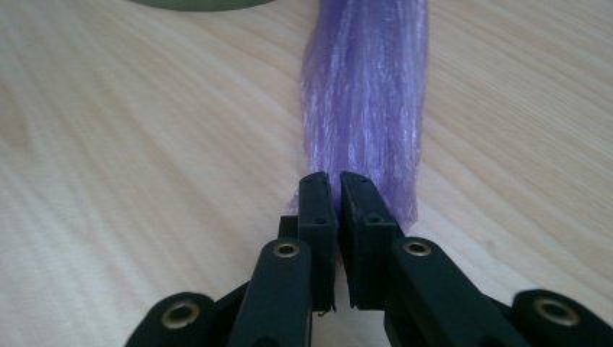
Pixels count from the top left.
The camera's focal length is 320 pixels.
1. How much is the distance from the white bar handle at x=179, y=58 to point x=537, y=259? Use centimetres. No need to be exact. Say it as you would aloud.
No white bar handle visible
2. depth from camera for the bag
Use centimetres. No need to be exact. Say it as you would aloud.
Thirteen centimetres
